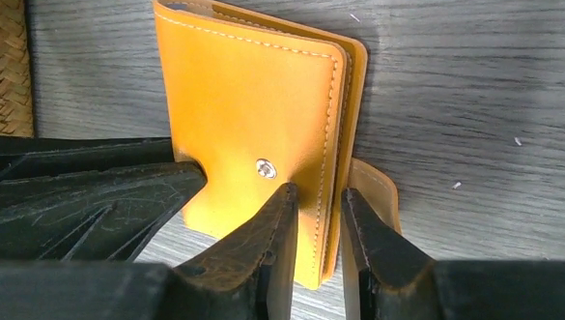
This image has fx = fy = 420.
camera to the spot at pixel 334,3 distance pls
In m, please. Depth: 0.12 m.
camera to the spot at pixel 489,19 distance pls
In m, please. Depth: 0.10 m.
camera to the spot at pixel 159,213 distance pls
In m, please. Depth: 0.18 m.
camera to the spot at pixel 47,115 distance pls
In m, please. Depth: 0.26 m.
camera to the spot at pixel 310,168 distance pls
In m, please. Depth: 0.14 m.
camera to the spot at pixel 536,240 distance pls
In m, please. Depth: 0.12 m.
